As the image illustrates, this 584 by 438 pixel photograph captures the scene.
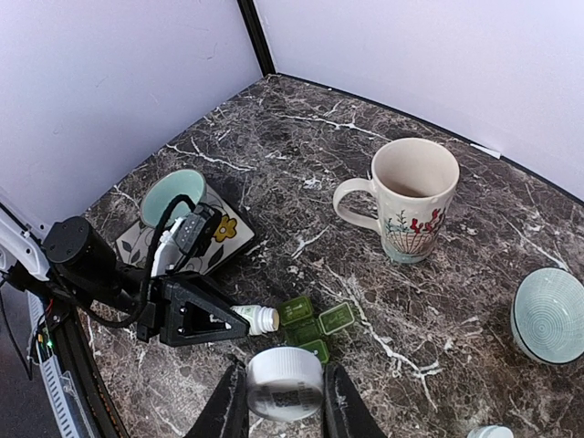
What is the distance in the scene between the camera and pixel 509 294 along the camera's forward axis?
0.314 metres

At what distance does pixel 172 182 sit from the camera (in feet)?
1.643

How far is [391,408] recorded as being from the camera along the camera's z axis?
0.281 metres

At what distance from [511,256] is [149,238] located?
1.862 ft

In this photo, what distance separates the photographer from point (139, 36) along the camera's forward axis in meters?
0.581

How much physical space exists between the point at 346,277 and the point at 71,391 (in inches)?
18.14

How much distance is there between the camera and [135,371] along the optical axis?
374mm

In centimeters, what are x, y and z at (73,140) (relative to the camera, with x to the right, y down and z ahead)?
(-48.2, -18.1, 59.3)

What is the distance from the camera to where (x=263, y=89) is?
760 millimetres

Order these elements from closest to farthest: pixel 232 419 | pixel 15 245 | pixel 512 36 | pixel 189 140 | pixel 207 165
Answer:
1. pixel 232 419
2. pixel 15 245
3. pixel 512 36
4. pixel 207 165
5. pixel 189 140

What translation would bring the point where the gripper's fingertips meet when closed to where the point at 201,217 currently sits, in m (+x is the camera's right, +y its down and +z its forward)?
(-0.080, -0.054, 0.204)

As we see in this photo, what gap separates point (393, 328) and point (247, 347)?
7.05 inches

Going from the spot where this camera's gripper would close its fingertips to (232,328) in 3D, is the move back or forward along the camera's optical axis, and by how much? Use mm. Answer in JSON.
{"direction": "forward", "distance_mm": 187}

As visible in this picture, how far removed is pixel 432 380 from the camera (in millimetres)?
287

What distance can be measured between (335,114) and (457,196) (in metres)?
0.307

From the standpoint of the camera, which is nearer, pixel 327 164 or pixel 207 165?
pixel 327 164

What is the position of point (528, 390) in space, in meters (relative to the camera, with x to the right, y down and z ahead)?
(0.276, 0.191, 0.240)

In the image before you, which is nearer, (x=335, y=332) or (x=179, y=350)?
(x=335, y=332)

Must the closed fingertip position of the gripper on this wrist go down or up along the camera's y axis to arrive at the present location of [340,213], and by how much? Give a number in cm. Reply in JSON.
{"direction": "up", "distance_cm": 5.8}

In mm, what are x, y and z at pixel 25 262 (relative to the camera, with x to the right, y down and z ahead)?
(-302, 50, 277)

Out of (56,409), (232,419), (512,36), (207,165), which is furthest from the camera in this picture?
(207,165)

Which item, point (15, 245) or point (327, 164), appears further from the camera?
point (327, 164)

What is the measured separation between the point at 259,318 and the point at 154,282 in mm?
105

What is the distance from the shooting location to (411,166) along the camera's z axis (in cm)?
33.7

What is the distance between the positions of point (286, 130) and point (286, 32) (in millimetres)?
294

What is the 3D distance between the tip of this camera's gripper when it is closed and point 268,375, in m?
0.015

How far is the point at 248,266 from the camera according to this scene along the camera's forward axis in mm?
442
